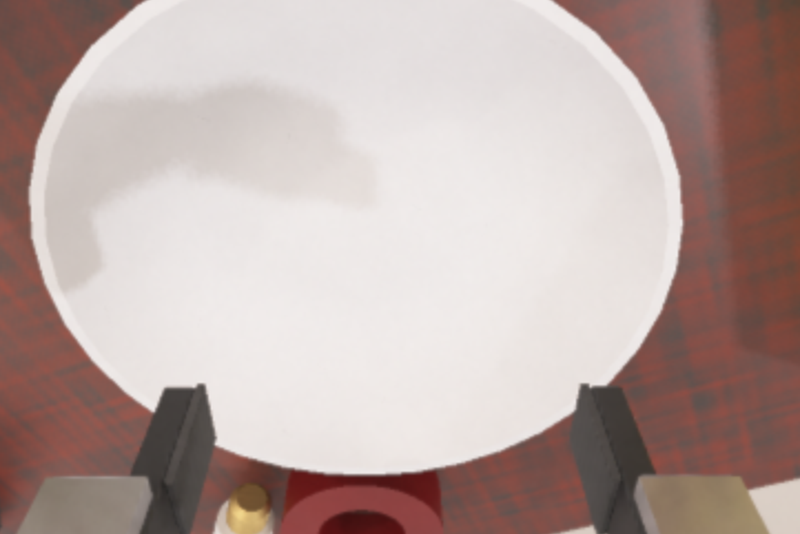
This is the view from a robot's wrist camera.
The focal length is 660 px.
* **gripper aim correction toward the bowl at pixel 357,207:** left: 10 millimeters and up: 12 millimeters
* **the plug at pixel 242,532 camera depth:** 240 millimeters
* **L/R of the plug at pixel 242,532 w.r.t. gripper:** left
